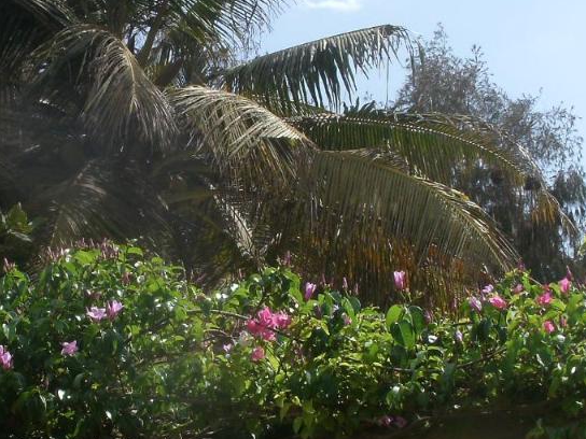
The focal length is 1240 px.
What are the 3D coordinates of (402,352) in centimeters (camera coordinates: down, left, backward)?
(54, -44, -508)

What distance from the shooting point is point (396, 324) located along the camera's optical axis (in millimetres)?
5097

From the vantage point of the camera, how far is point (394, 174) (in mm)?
10110

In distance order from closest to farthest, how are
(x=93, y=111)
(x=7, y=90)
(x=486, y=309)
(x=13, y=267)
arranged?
1. (x=486, y=309)
2. (x=13, y=267)
3. (x=93, y=111)
4. (x=7, y=90)

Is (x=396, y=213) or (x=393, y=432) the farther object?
(x=396, y=213)

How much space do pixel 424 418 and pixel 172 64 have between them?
681 cm

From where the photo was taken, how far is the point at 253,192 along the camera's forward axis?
1054cm

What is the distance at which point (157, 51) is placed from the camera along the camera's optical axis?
37.6 feet

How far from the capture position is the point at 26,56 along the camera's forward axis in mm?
11008

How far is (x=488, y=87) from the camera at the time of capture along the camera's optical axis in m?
25.7

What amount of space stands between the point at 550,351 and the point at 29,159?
21.9 feet

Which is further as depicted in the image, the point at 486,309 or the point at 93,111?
the point at 93,111

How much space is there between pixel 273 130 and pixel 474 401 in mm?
4885

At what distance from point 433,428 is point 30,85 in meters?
6.27

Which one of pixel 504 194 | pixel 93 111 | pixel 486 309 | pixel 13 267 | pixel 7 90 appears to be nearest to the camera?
pixel 486 309

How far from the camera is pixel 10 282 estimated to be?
231 inches

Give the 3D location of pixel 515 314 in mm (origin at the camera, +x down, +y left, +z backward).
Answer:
(381, -879, -5053)

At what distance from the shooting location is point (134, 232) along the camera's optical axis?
9.98m

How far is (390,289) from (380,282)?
0.34ft

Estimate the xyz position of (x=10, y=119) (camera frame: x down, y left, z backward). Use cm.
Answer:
(-87, 246, -1067)

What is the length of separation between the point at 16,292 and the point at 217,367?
3.67 ft

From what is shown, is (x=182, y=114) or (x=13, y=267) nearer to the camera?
(x=13, y=267)

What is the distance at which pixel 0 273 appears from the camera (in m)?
8.87
